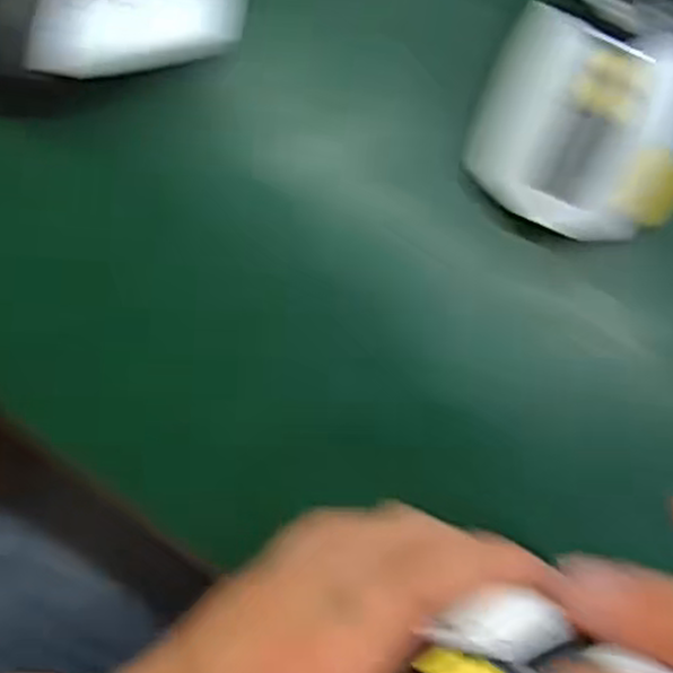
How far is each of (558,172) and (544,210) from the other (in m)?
0.015

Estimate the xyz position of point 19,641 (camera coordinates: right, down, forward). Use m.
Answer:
(-0.163, 0.156, 0.434)

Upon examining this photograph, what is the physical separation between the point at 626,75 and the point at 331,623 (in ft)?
0.704

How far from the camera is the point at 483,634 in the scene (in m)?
0.241

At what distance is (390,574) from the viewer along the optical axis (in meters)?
0.254

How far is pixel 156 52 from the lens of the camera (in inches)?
12.88

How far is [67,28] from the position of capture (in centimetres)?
30.9

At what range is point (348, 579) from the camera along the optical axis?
0.833ft

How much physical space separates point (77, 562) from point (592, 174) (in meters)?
0.314

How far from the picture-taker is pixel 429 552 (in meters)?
0.259

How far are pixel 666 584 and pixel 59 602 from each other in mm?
312

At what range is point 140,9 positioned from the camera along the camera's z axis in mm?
319

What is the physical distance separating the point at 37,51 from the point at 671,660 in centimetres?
27.8

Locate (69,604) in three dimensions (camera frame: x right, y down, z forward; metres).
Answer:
(-0.139, 0.138, 0.439)

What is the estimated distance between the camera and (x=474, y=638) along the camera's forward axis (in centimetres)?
24.0

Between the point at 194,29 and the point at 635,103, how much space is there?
165 millimetres

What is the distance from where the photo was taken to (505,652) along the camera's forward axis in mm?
236

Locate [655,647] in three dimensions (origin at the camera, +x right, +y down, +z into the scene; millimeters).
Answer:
(77, 76, 227)
